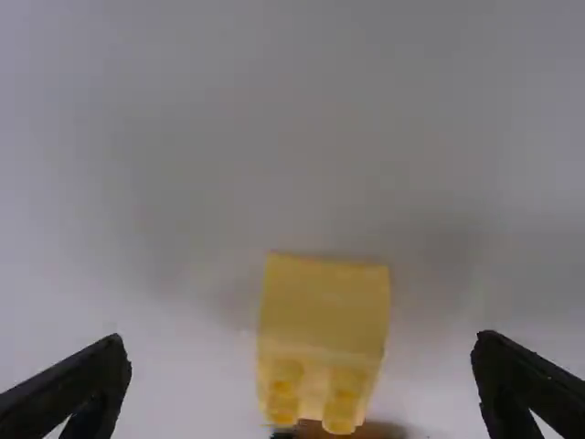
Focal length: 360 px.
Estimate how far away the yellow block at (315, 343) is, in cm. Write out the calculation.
Real size ≈ 2.9 cm
Opposite edges: (258, 337), (382, 352)
Apparent size = √((382 - 258)² + (352 - 337)²) = 125 px
Depth = focal length · real size / apparent size = 360 · 2.9 / 125 = 8.4 cm
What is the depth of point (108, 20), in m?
0.066
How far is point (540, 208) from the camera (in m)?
0.081
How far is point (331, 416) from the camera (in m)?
0.096
